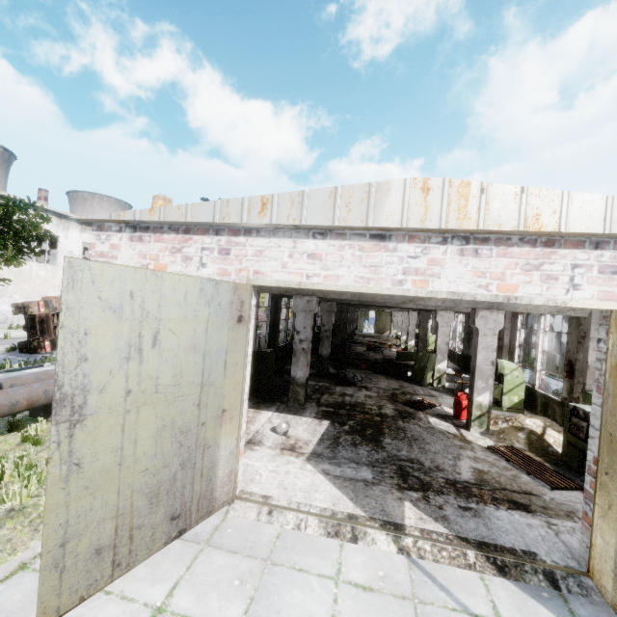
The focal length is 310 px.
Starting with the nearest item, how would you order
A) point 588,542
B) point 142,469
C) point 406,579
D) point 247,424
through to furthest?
point 142,469
point 406,579
point 588,542
point 247,424

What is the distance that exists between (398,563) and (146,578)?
137 inches

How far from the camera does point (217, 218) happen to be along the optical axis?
541 centimetres

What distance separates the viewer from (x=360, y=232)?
5.16 m

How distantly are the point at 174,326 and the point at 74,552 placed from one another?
2.67m

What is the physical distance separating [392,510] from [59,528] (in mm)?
4962

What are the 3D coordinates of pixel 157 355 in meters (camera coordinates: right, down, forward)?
(-1.98, 0.61, 4.04)

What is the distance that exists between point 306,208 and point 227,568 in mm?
5386

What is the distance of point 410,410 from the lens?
38.0ft

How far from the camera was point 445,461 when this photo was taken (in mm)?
7691

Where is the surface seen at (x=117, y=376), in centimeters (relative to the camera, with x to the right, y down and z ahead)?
(-225, 80, 363)

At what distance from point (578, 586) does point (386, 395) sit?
9.01 meters

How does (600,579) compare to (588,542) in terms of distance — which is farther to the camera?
(588,542)

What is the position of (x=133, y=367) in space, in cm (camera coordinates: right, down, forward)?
(-215, 73, 379)

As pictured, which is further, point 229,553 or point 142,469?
point 229,553

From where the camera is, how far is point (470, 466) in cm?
755

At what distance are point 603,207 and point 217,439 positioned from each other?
6637 mm

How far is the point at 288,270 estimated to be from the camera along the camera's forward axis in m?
5.40

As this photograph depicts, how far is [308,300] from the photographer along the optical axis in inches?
429

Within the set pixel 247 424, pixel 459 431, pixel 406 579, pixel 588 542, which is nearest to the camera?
pixel 406 579

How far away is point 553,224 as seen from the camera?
14.4 feet

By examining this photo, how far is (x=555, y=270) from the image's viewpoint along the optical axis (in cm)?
458

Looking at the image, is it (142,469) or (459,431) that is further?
(459,431)
